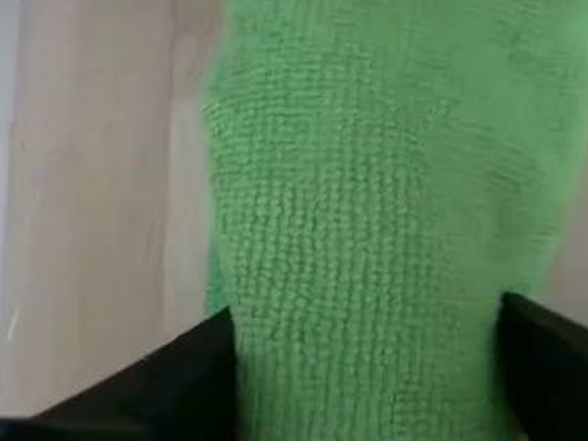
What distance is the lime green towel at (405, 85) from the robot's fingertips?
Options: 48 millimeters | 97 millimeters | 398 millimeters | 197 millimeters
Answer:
48 millimeters
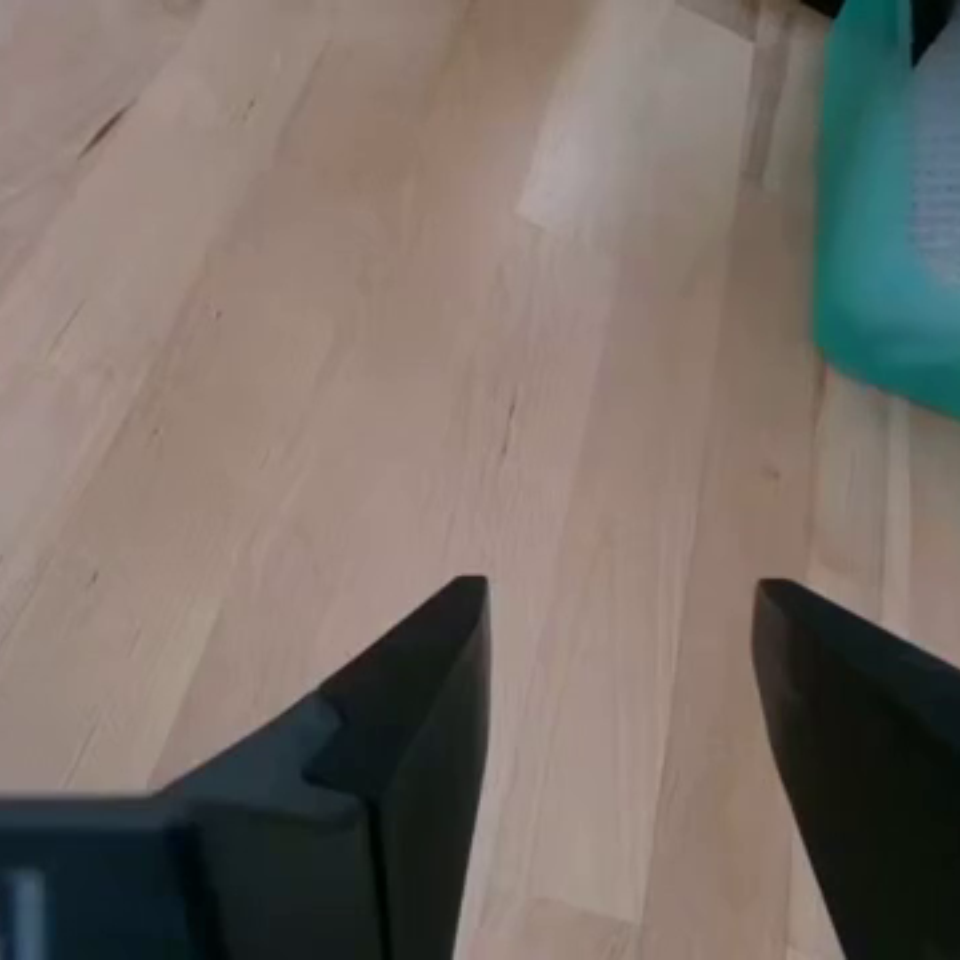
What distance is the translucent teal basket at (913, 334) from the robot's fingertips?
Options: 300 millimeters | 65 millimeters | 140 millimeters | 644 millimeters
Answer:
300 millimeters
